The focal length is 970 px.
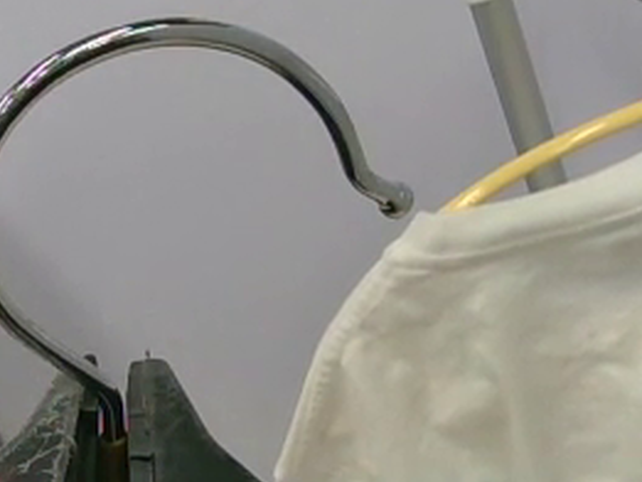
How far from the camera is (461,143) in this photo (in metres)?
0.71

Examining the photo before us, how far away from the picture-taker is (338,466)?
1.610 feet

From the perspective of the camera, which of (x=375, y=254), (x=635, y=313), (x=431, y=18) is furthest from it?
(x=375, y=254)

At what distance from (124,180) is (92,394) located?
0.73m

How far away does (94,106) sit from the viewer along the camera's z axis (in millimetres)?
803

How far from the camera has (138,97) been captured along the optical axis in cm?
78.2

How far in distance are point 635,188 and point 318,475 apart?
206 millimetres

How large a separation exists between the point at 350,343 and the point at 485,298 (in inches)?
2.53

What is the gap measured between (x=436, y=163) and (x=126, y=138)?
0.864 feet

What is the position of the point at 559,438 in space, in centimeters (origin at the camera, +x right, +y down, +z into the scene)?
(10.4, 8.9, 45.5)

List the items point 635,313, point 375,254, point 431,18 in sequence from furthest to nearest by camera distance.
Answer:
point 375,254 → point 431,18 → point 635,313

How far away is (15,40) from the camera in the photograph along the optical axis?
31.38 inches

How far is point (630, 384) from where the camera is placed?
43.9 cm

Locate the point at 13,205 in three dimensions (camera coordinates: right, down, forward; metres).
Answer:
(-0.295, -0.034, 0.897)

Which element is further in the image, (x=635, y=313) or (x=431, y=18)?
(x=431, y=18)

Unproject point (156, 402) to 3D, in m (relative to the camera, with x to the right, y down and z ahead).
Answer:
(-0.021, 0.020, 0.120)

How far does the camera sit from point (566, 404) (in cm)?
44.8

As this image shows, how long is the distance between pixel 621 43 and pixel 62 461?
594 millimetres

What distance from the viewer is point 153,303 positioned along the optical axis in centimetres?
89.5

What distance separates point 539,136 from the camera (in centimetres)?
52.1

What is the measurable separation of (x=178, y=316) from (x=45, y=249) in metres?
0.15

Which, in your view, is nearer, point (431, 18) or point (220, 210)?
point (431, 18)
